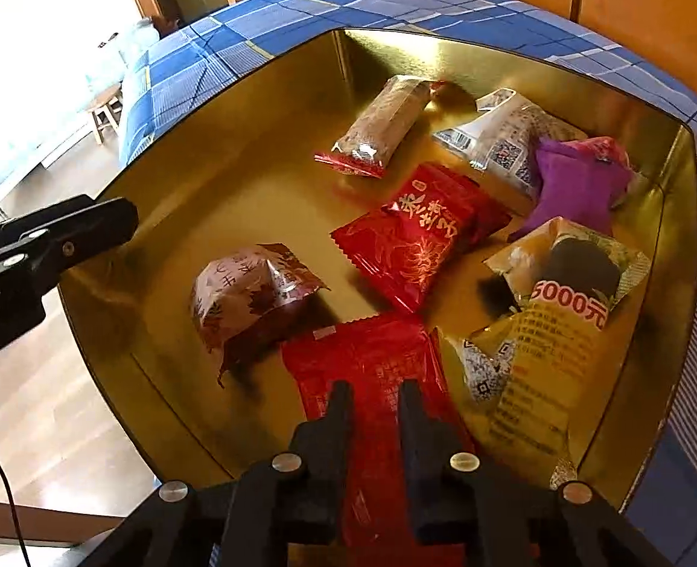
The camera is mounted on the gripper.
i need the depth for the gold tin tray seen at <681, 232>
About 11.3 cm.
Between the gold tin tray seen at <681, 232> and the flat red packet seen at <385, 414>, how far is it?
About 15.0 cm.
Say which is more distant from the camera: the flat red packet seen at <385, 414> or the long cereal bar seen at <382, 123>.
The long cereal bar.
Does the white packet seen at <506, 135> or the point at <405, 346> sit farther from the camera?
The white packet seen at <506, 135>.
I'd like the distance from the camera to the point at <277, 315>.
About 15.1 cm.
